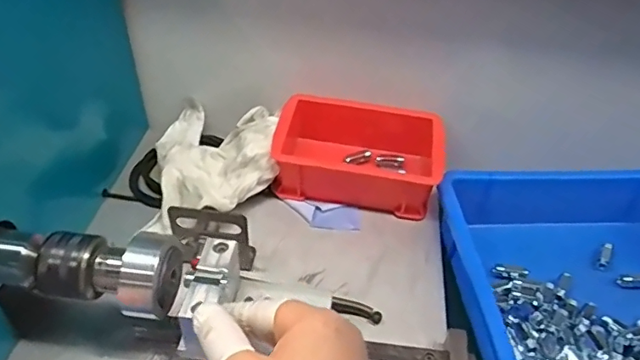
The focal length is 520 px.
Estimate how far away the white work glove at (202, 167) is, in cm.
48.8
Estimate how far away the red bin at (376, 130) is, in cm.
49.2
